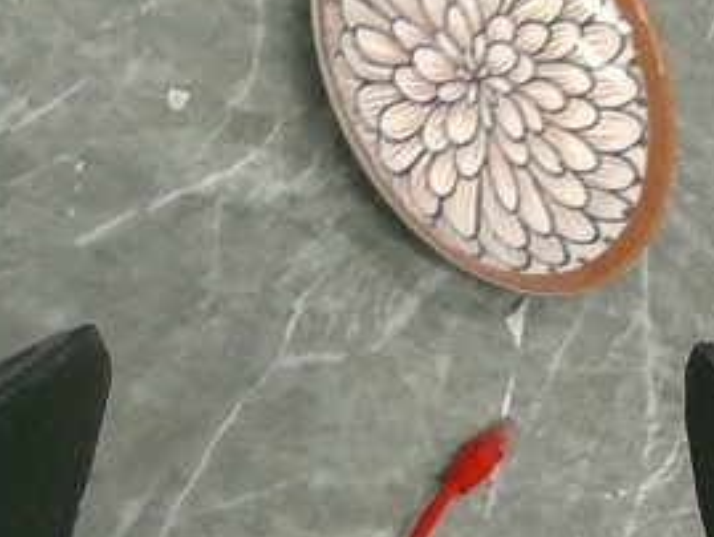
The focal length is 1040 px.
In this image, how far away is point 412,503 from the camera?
15.87 inches

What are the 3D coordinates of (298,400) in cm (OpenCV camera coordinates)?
(-2.1, 4.8, 38.3)

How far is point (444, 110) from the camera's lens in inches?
17.47

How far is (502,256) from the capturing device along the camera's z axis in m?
0.429

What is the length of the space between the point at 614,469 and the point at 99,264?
0.255 metres

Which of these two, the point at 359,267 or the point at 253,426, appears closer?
the point at 253,426

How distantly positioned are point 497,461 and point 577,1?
0.736ft

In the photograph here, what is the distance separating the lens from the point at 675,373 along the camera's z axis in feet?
1.683

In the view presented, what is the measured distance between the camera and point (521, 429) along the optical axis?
0.445 metres

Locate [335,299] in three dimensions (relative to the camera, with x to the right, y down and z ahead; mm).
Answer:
(-7, 11, 401)

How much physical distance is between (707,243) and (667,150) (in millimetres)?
89

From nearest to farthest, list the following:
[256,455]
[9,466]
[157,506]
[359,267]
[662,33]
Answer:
[9,466]
[157,506]
[256,455]
[359,267]
[662,33]

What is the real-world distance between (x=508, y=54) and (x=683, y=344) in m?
0.174

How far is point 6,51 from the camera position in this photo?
1.133ft

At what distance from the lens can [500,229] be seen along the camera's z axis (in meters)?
0.443

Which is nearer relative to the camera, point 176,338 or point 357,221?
point 176,338

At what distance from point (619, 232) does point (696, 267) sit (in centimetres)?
10.1

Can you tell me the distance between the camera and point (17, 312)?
331mm

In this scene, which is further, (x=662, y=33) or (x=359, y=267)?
(x=662, y=33)

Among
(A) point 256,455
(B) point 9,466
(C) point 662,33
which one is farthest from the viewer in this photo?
(C) point 662,33

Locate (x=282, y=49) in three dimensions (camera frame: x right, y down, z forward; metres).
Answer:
(-0.029, -0.086, 0.411)

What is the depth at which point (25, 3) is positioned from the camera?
0.352 metres
